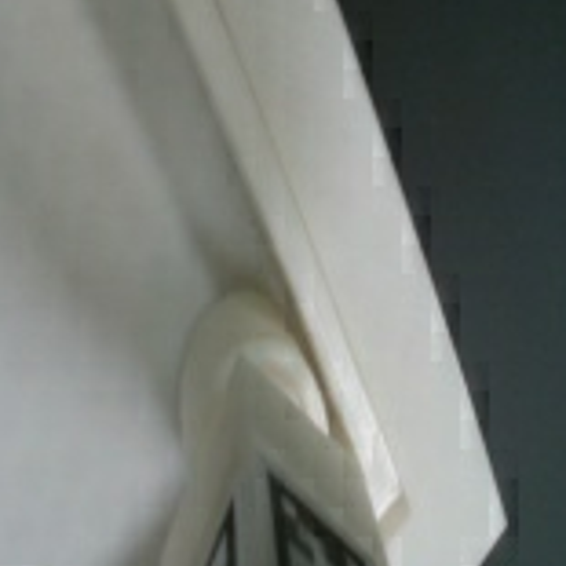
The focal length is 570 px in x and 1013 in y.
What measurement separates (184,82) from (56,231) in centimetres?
3.8

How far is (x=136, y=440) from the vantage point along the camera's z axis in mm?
151

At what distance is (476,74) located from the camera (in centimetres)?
16.3

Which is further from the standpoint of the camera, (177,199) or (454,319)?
(454,319)

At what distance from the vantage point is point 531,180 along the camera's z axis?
6.73 inches

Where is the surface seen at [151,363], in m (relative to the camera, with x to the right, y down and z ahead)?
(-0.034, 0.012, 0.150)

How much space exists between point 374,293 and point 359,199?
13 millimetres

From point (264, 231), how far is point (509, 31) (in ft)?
0.270

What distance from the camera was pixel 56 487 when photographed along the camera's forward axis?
147mm

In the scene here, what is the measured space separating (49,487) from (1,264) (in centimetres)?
3.4

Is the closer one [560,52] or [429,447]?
[429,447]

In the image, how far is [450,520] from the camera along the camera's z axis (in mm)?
147

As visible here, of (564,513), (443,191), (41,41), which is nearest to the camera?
(41,41)

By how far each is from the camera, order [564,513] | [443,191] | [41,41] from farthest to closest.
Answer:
[564,513]
[443,191]
[41,41]

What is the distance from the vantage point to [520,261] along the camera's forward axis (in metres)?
0.173

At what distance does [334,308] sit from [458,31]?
0.062 metres

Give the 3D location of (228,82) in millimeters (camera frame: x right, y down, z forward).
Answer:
(-11, -23, 120)

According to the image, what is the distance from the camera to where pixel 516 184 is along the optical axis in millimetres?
170

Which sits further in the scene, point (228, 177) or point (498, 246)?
point (498, 246)

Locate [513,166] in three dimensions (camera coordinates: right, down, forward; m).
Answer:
(0.066, -0.019, 0.169)

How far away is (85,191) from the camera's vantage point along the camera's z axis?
0.141 meters

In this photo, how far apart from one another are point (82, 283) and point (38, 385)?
0.018 m

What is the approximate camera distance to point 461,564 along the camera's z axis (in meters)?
0.149
